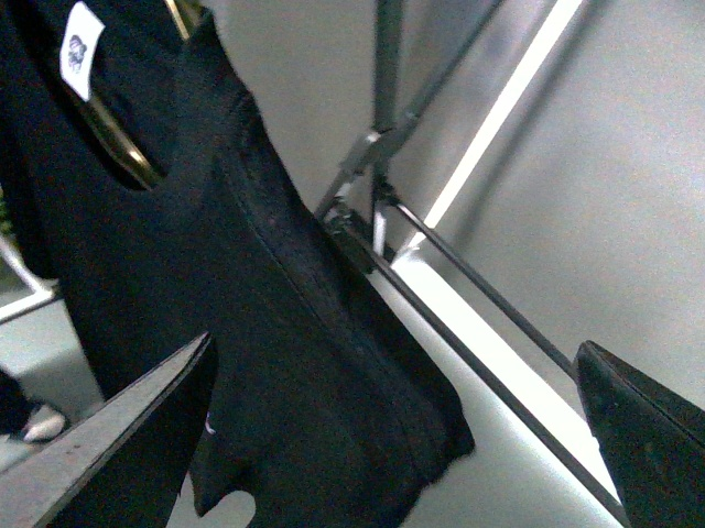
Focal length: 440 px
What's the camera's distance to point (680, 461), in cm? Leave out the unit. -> 7.1
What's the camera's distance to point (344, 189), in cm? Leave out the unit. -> 86.8
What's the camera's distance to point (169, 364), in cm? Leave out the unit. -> 8.0
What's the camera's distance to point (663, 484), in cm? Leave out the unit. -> 7.4
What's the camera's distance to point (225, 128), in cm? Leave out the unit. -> 13.0
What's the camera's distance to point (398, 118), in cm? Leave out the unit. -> 84.0
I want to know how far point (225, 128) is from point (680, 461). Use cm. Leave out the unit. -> 13.1
